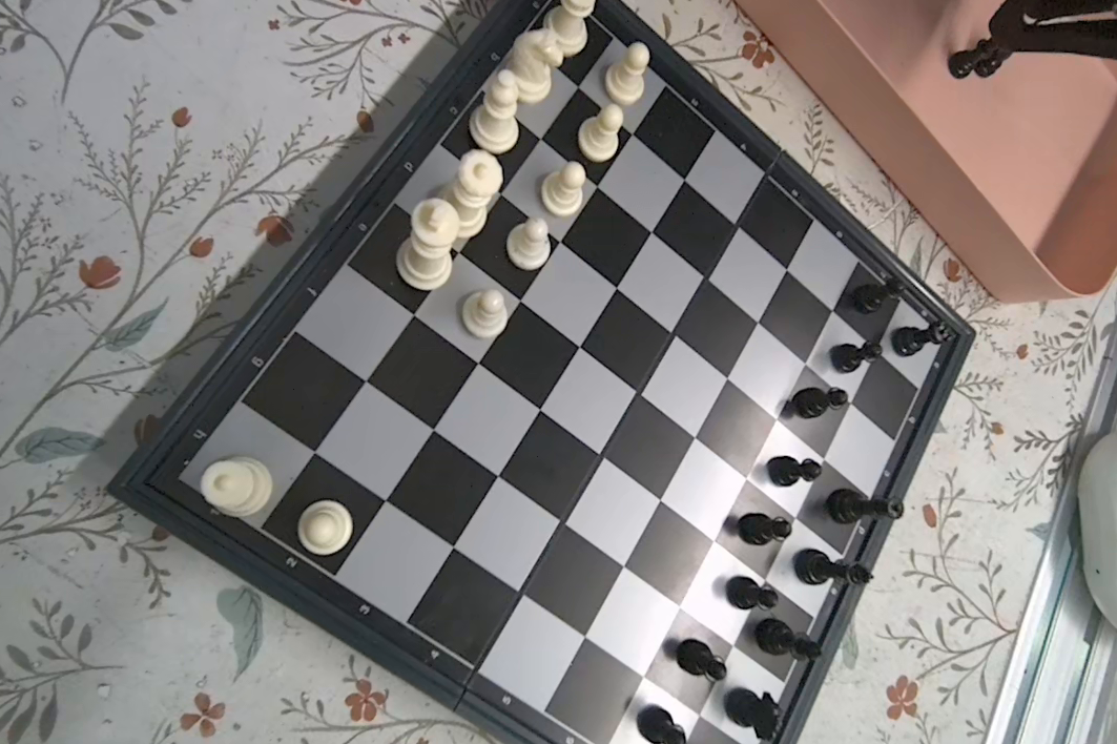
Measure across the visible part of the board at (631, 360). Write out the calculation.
Real size ≈ 24.4 cm
Opposite edges: (419, 688), (772, 144)
Size in the image = √((772 − 419)² + (688 − 144)²) = 648 px
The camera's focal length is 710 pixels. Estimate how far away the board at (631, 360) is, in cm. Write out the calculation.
Distance = focal length × real size / size in the image = 710 × 24.4 / 648 = 26.7 cm
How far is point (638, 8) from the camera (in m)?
0.319
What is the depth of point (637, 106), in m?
0.289
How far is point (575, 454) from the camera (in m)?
0.263
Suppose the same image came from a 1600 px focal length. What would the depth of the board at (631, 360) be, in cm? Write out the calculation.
Distance = focal length × real size / size in the image = 1600 × 24.4 / 648 = 60.2 cm
